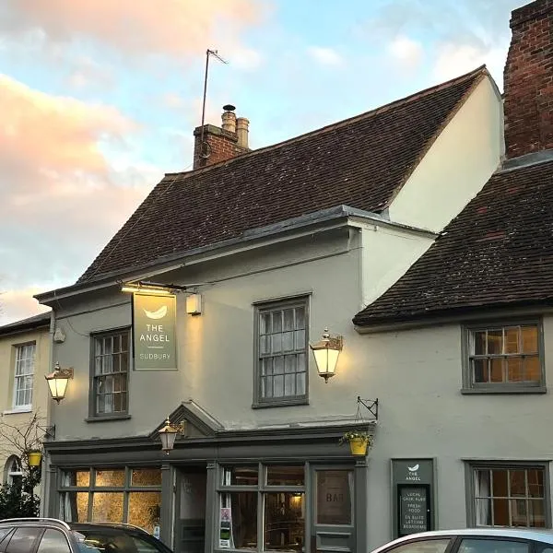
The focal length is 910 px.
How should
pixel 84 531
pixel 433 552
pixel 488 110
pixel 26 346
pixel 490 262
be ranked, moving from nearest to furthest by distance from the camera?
1. pixel 433 552
2. pixel 84 531
3. pixel 490 262
4. pixel 488 110
5. pixel 26 346

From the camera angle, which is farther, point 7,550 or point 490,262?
point 490,262

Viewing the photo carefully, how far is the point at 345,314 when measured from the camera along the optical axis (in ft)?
46.5

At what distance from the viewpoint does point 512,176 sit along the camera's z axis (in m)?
16.0

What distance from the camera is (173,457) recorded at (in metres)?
16.4

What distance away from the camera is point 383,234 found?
47.5ft

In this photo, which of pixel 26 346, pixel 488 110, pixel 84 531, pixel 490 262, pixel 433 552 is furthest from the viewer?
pixel 26 346

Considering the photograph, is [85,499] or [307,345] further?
[85,499]

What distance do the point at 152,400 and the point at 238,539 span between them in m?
3.27

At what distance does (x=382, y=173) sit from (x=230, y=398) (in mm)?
4651

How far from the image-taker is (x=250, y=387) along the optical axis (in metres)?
15.4

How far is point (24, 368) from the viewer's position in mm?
21469

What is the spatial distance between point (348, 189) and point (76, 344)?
6.96 m

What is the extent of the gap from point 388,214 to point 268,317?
270 centimetres

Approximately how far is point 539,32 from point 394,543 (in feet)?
37.7

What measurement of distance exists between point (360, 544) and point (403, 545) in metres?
5.63

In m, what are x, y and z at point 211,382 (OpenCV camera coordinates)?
(-1.14, 1.86, 16.08)

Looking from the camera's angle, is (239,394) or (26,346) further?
(26,346)

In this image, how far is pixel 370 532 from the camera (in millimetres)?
13297

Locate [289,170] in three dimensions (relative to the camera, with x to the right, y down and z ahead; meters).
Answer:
(0.27, -2.10, 18.19)

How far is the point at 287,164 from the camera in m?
18.6

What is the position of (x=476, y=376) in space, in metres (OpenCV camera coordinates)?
(2.80, 1.40, 12.77)

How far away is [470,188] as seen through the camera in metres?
16.1
